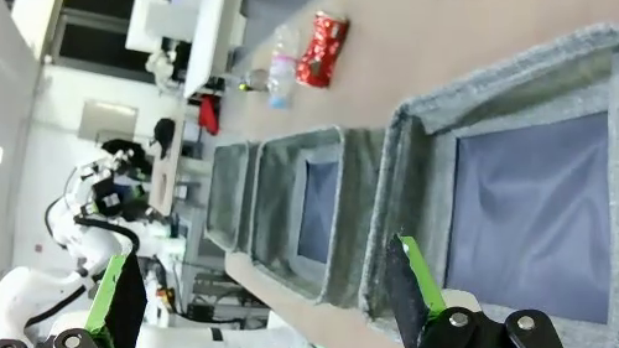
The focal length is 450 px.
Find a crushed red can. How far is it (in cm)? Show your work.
Location: (329, 27)
Endpoints: (309, 85), (334, 15)
Span in the image = sqrt((334 - 309)^2 + (85 - 15)^2) = 74 px
Physical span: about 12.2 cm
Depth = focal length * physical span / span in the image = 450 * 12.2 / 74 = 74.2 cm
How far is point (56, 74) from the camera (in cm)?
554.4
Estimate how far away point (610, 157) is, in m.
0.209
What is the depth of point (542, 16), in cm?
33.9
